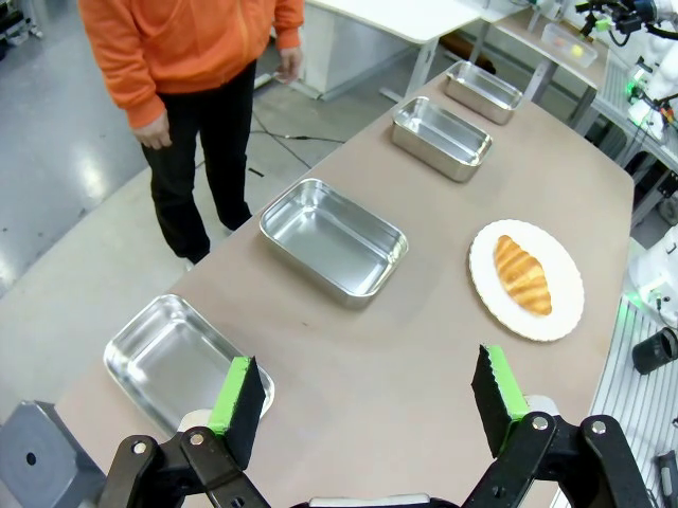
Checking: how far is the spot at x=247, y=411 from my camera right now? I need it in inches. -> Around 4.9 inches.
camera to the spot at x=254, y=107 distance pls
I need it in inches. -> Close to 81.2 inches.
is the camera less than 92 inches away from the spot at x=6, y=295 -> yes
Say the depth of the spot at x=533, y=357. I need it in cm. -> Close to 51.0 centimeters.
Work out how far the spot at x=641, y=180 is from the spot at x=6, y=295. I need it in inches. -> Best guess: 126.0 inches.
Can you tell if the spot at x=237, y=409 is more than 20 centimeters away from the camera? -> no
